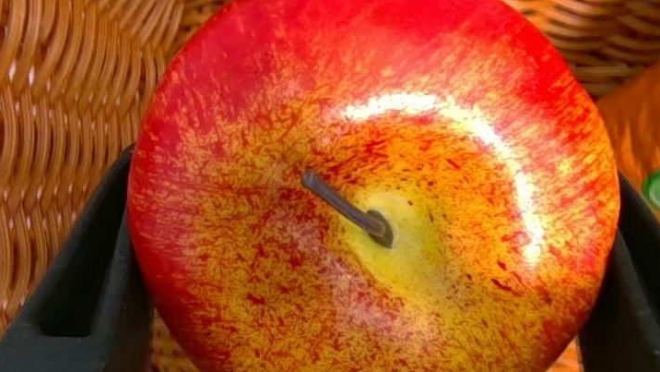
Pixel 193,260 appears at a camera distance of nine centimetres.
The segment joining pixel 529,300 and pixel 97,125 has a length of twelve centimetres.
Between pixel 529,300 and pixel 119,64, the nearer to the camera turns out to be pixel 529,300.
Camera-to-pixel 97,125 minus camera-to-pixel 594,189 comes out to seven centimetres.
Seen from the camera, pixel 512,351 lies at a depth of nine centimetres.
